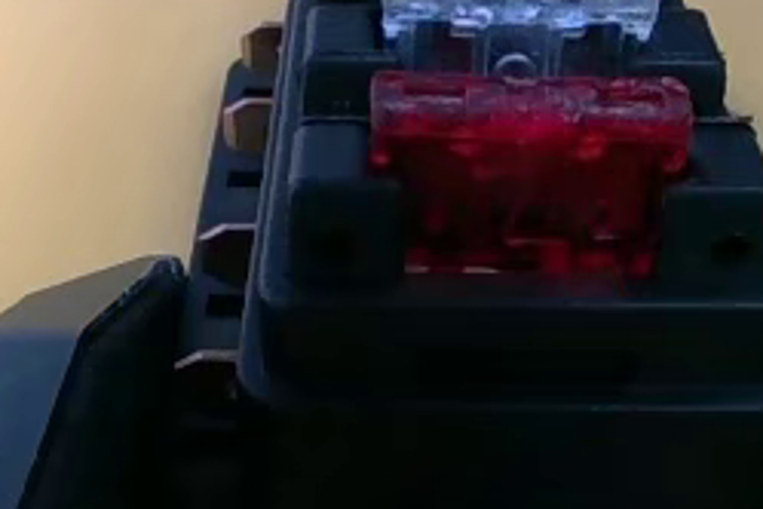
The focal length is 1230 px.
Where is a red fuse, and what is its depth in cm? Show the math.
Location: (528, 176)
Endpoints: (379, 170), (670, 177)
Apparent size = √((670 − 379)² + (177 − 170)²) = 291 px
Physical size ≈ 1.8 cm
Distance = focal length × physical size / apparent size = 1230 × 1.8 / 291 = 7.6 cm
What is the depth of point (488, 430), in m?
0.077
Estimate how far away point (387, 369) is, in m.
0.078
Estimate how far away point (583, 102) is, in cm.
7.6
